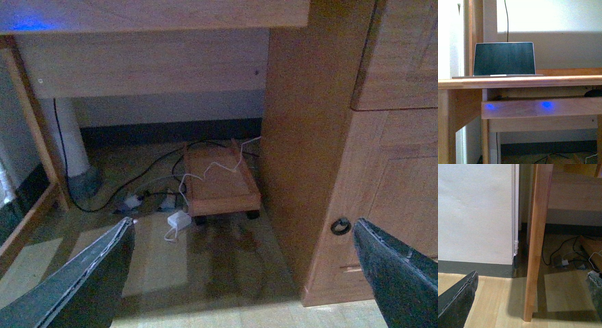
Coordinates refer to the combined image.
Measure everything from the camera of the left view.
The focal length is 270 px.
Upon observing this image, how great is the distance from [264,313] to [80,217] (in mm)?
732

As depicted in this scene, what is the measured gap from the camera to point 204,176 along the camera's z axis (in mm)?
1074

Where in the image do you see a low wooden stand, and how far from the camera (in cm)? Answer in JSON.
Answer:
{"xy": [219, 180], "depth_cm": 104.0}

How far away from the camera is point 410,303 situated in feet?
0.246

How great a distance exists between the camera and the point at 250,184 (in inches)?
38.60

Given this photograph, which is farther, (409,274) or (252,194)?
(252,194)

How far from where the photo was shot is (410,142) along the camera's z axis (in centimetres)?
45.8

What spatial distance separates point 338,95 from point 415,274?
433mm

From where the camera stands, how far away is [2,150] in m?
0.798

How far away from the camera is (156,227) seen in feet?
3.093

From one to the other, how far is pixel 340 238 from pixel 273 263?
0.922ft

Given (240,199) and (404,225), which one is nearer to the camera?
(404,225)

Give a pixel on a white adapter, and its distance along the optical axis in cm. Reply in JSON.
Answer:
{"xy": [179, 220], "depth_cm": 94.3}

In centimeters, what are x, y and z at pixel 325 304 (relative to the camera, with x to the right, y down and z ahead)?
(26.2, 33.9, 66.7)

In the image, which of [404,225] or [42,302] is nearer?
[42,302]

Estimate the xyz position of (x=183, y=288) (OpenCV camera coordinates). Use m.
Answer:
(-0.098, 0.329, 0.733)

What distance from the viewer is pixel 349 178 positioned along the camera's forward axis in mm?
487

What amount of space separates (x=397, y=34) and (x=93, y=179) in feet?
3.552

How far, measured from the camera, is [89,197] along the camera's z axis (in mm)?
1108
